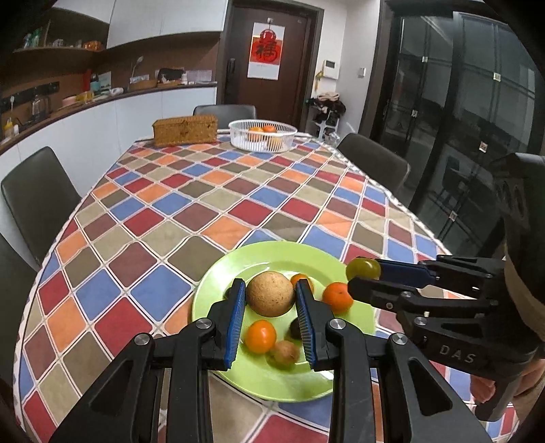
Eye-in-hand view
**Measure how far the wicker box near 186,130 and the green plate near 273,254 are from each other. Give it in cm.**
~64.7 cm

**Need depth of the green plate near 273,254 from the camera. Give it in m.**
~0.300 m

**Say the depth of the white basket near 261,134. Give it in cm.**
~62.9 cm

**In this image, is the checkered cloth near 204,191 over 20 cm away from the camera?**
yes

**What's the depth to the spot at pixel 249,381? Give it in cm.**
~16.0 cm

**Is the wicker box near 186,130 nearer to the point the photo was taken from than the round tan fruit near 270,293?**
no

